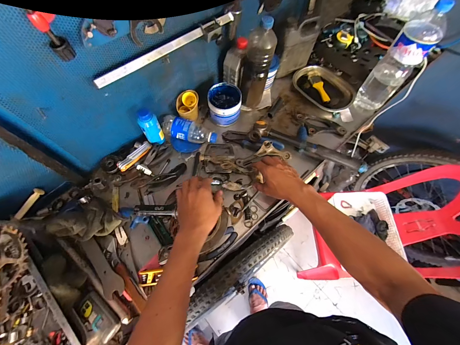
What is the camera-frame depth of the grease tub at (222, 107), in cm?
69.0
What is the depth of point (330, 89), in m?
0.749
